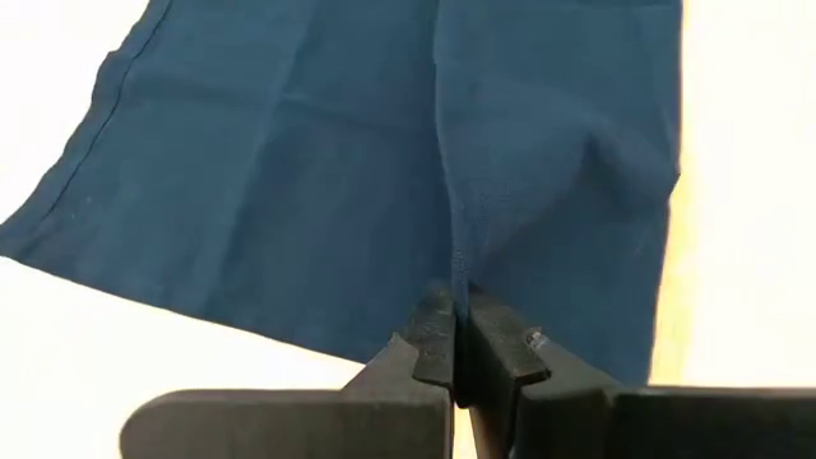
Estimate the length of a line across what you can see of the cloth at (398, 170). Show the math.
Real size: about 29.6 cm
Edges: (68, 144), (668, 192)
Size in the image = sqrt((668 - 68)^2 + (192 - 144)^2) = 602 px
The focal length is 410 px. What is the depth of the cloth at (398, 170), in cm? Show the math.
Distance from the camera = focal length * real size / size in the image = 410 * 29.6 / 602 = 20.2 cm
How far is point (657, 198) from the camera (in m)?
0.196
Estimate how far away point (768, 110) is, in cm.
22.7
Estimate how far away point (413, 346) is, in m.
0.070
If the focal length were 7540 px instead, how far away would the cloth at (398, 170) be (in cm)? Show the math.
Distance from the camera = focal length * real size / size in the image = 7540 * 29.6 / 602 = 370.7 cm
